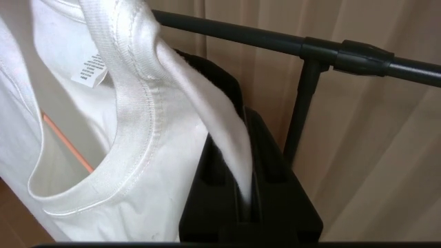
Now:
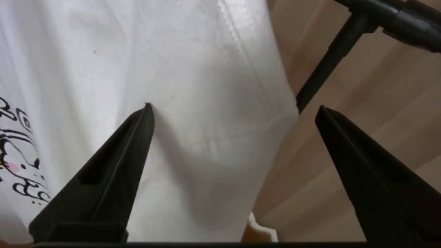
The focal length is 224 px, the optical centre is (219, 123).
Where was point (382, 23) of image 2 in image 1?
[330, 62]
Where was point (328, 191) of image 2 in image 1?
[373, 201]
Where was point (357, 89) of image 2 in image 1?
[361, 97]
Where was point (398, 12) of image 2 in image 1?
[338, 53]
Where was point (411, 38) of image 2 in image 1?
[356, 71]
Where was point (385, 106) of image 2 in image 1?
[394, 105]
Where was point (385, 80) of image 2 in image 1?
[383, 82]
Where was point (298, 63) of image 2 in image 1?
[296, 88]
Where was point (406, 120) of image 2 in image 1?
[420, 114]
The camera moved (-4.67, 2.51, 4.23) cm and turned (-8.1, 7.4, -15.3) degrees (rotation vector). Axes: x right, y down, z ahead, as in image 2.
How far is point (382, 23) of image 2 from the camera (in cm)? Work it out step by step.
In image 1: (330, 62)
Lens distortion: small
With the camera's turn undone = (330, 62) rotated by (8.1, -7.4, 15.3) degrees = (315, 59)
Parallax in x = 315 - 382 = -67 px
Pixels from centre = 315 - 219 = 96 px
Depth = (focal length × move right - pixels from centre × move ahead) / parallax = (224 × (-4.67) - 96 × 4.23) / (-67) = (-1046.08 - 406.08) / (-67) = -1452.16 / (-67) = 21.7 cm
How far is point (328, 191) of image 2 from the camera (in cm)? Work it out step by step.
In image 1: (373, 201)
Lens distortion: small
With the camera's turn undone = (373, 201) rotated by (8.1, -7.4, 15.3) degrees = (310, 193)
Parallax in x = 310 - 328 = -18 px
Pixels from centre = 310 - 219 = 91 px
Depth = (focal length × move right - pixels from centre × move ahead) / parallax = (224 × (-4.67) - 91 × 4.23) / (-18) = (-1046.08 - 384.93) / (-18) = -1431.01 / (-18) = 79.5 cm
